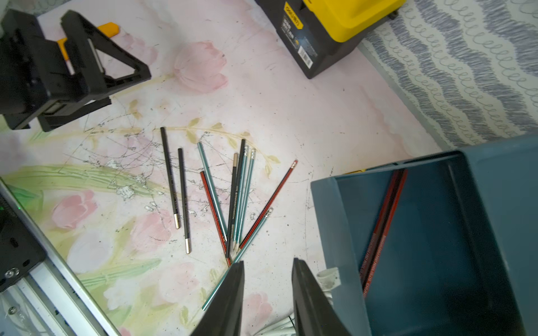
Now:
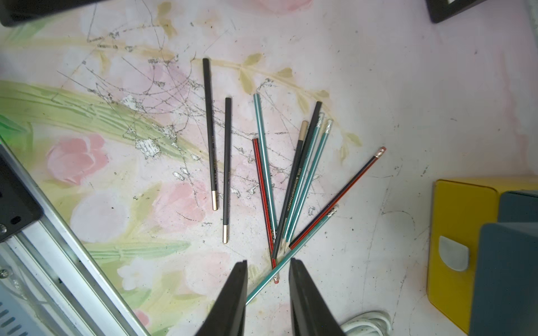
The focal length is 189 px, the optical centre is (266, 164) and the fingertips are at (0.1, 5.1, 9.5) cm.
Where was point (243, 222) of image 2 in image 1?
[201, 234]
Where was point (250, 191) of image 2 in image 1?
[203, 210]
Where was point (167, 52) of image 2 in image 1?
[136, 128]
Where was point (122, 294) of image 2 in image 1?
[107, 314]
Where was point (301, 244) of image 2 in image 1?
[249, 244]
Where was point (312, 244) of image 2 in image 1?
[258, 242]
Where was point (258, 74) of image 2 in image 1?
[199, 130]
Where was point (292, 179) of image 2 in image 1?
[233, 195]
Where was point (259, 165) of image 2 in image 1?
[207, 189]
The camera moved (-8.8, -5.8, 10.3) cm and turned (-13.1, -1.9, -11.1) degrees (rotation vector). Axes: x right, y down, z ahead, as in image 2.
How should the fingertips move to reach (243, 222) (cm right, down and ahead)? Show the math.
In image 1: (201, 234)
Lens distortion: small
Without the rotation = (201, 234) rotated by (13.1, 1.9, 11.1) degrees = (203, 176)
Parallax in y = 176 - 222 = -46 px
Pixels from centre = 176 - 164 = 12 px
Depth = (focal length * move down - pixels from centre * move ahead) / parallax = (189 * (-5.8) - 12 * 10.3) / (-46) = (-1096.2 - 123.6) / (-46) = -1219.8 / (-46) = 26.5 cm
Right of the camera ≈ -3.3 cm
Down from the camera ≈ 7.6 cm
Offset = (right, down, depth) - fingertips = (-3.3, 7.6, 26.5) - (0.1, 5.1, 9.5) = (-3.4, 2.5, 17.0) cm
Would the fingertips close on that exact spot? no
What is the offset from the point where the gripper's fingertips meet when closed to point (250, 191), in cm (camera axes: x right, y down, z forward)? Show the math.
In image 1: (203, 210)
Lens distortion: small
Without the rotation = (203, 210) rotated by (13.1, 1.9, 11.1) degrees = (208, 154)
Parallax in x = 208 - 250 = -42 px
Pixels from centre = 208 - 266 = -58 px
Depth = (focal length * move right - pixels from centre * move ahead) / parallax = (189 * (-8.8) - (-58) * 10.3) / (-42) = (-1663.2 - (-597.4)) / (-42) = -1065.8 / (-42) = 25.4 cm
Right of the camera ≈ -2.2 cm
Down from the camera ≈ 3.4 cm
Offset = (right, down, depth) - fingertips = (-2.2, 3.4, 25.4) - (0.1, 5.1, 9.5) = (-2.3, -1.7, 15.9) cm
Would the fingertips close on that exact spot? no
